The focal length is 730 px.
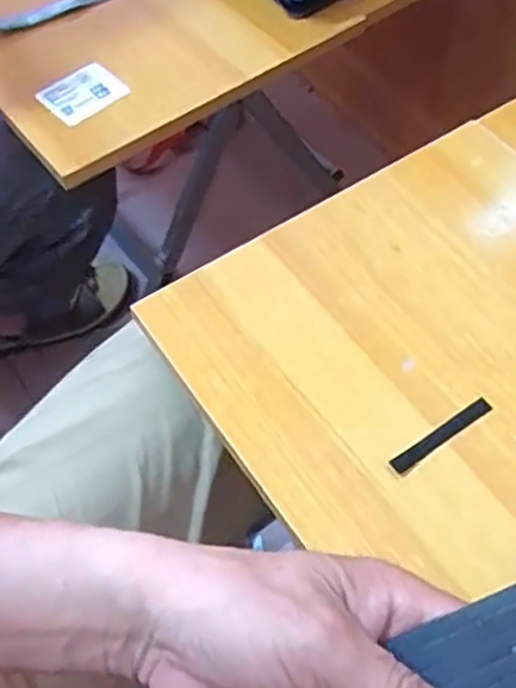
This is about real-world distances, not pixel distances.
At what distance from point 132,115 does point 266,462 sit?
0.978 ft

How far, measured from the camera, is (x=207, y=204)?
3.212ft

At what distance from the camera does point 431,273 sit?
0.473 meters

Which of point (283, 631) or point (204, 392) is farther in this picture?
point (204, 392)

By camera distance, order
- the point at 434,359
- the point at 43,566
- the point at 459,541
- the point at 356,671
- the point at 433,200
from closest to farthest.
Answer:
1. the point at 356,671
2. the point at 43,566
3. the point at 459,541
4. the point at 434,359
5. the point at 433,200

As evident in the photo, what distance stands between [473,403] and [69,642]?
246mm

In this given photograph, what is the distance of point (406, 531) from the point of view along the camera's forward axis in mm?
388

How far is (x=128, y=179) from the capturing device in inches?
45.92

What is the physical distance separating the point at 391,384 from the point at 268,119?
0.577 meters

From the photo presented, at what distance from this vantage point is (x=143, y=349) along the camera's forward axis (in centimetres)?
46.2

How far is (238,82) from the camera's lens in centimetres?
56.7

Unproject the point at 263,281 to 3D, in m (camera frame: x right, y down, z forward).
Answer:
(0.004, -0.040, 0.464)

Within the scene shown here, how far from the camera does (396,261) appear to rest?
18.68 inches

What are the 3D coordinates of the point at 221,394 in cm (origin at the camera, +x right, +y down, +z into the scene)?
(-2.1, 2.8, 41.6)

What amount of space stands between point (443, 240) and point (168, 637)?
31.6 centimetres

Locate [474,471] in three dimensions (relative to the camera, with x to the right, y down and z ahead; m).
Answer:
(0.119, 0.070, 0.403)

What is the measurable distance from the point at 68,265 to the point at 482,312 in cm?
41.2

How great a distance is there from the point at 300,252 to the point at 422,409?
13.0 centimetres

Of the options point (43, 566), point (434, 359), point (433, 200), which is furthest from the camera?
point (433, 200)

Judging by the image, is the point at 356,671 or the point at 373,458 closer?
the point at 356,671

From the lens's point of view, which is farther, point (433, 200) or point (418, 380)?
point (433, 200)

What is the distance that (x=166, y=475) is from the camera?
1.478 feet

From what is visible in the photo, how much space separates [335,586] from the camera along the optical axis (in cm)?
27.0
